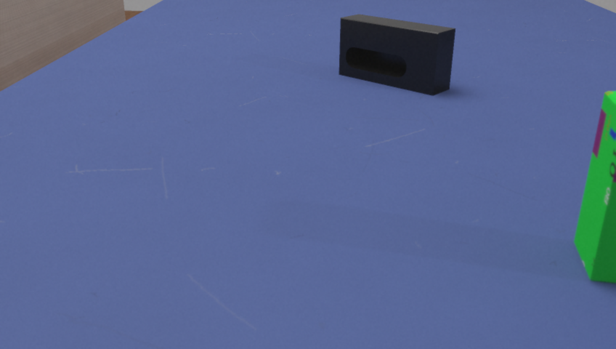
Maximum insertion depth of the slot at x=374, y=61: 1.9 cm
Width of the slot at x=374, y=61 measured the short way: 1.4 cm
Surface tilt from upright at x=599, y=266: 0°
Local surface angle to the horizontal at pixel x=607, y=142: 90°
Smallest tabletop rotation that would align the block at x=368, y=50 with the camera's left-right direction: 41°
